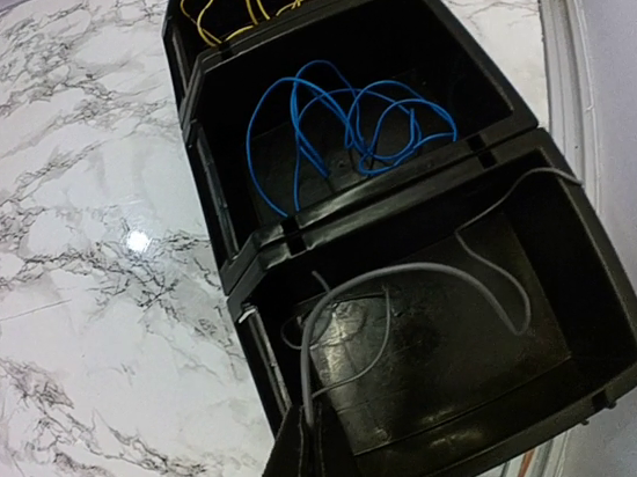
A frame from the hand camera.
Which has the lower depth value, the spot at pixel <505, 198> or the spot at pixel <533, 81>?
The spot at pixel <505, 198>.
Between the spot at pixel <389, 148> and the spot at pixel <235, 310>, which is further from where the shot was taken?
The spot at pixel <389, 148>.
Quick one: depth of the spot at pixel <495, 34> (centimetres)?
About 26.5 cm.
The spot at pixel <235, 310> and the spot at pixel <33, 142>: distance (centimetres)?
About 33.2 cm.
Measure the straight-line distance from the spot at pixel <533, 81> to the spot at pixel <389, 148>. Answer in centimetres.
About 12.4 cm.
